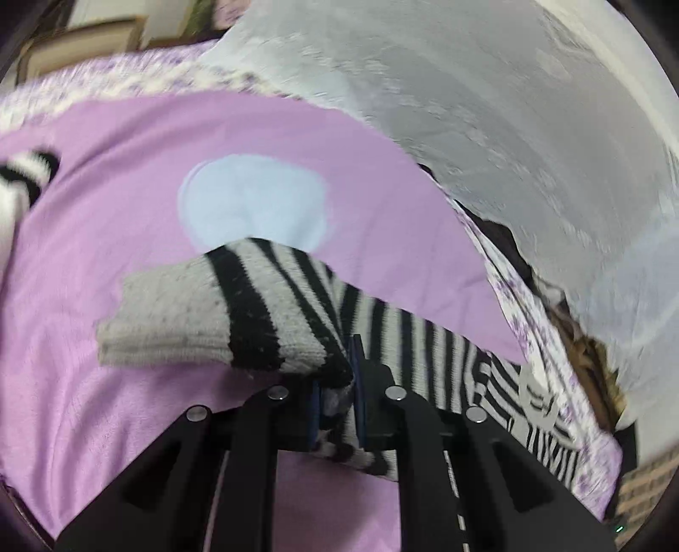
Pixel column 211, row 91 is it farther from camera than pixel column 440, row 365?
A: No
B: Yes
B
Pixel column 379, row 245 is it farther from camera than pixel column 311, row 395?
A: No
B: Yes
B
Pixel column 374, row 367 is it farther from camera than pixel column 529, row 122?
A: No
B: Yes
A
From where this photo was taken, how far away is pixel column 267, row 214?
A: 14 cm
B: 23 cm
B
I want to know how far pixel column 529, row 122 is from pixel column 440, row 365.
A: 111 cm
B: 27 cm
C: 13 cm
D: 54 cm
D
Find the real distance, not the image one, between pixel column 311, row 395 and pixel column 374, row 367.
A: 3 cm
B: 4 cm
A
